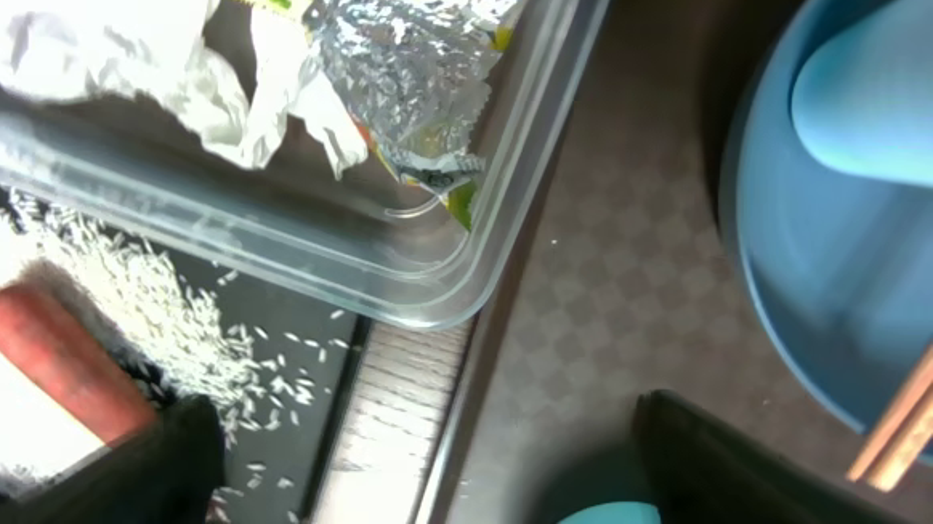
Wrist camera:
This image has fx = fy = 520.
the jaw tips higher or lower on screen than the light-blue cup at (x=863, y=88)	Lower.
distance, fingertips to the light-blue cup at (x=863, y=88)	175 mm.
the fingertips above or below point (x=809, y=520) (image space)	Above.
